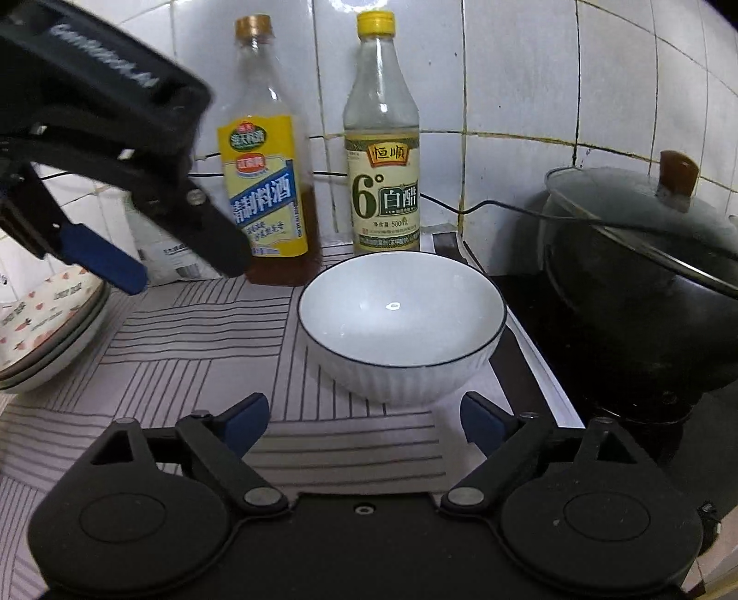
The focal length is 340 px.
| range delta the tiled wall located at x=531, y=93 minus the black pot located at x=646, y=286 (millimeters) | 128 |
| range delta the surface at x=307, y=234 minus the white bowl located at x=401, y=333 (millimeters) | 70 |
| range delta the surface at x=491, y=262 minus the cooking-wine bottle located at x=265, y=185 (millimeters) | 149 |
| the surface at x=239, y=391 depth from viewpoint (millimeters) | 224 |
| the vinegar bottle located at x=383, y=162 depth value (millimeters) | 259 |
| depth of the striped mat located at x=194, y=342 (millimeters) | 269 |
| closest to lens, the surface at x=439, y=320 or the surface at x=217, y=308 | surface at x=439, y=320 |
| closest to lens, the surface at x=94, y=293 or the surface at x=307, y=101 | surface at x=94, y=293 |
